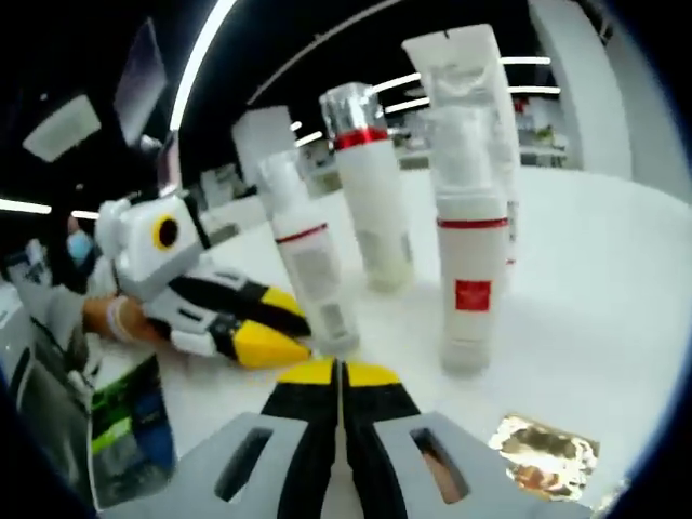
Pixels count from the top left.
**For a two-finger grasp, how wide is the tall bottle at <369, 196>? In cm, please. Digits only.**
4.4

**quick check: the pump bottle at <308, 271> or the tall bottle at <369, 196> closer to cam?**
pump bottle

**Distance of the tube from the lens? In cm, please. Digits only.**
9.3

